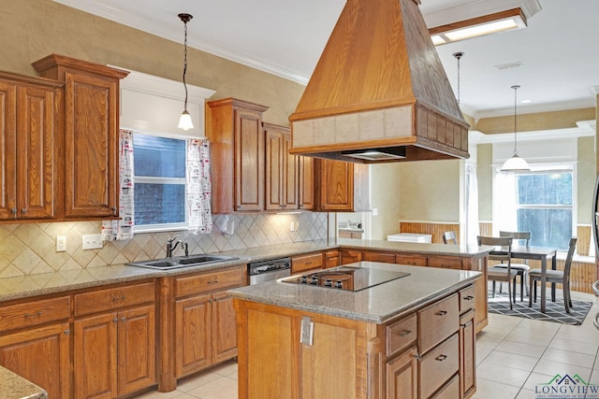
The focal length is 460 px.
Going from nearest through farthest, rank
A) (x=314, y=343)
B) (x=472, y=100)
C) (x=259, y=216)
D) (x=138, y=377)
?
1. (x=314, y=343)
2. (x=138, y=377)
3. (x=259, y=216)
4. (x=472, y=100)

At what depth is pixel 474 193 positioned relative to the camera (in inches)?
332

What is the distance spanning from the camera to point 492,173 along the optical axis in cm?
839

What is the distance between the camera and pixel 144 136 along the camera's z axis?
13.2ft

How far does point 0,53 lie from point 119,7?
3.13 feet

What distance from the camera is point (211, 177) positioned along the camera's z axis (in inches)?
175

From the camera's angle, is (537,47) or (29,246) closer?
(29,246)

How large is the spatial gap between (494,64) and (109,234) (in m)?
4.55

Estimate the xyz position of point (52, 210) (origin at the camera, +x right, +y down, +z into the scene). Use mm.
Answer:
(-1611, 73, 3004)

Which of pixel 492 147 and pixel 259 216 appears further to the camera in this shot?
pixel 492 147

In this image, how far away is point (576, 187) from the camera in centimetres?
754

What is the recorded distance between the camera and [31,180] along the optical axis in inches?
114

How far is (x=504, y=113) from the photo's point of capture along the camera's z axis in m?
8.10

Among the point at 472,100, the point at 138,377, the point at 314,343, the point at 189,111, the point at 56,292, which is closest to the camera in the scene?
the point at 314,343

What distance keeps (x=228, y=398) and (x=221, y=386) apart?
0.24m

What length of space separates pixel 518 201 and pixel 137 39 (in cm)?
695

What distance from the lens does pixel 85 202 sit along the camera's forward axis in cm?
316

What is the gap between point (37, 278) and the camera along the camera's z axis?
303 centimetres

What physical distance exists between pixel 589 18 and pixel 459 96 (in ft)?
8.59

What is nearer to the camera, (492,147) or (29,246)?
(29,246)

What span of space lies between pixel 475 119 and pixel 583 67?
2943mm

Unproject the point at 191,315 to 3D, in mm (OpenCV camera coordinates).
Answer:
(-840, 902, 3572)

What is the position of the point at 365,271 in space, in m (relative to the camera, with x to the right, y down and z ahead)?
(0.47, 0.51, 3.28)
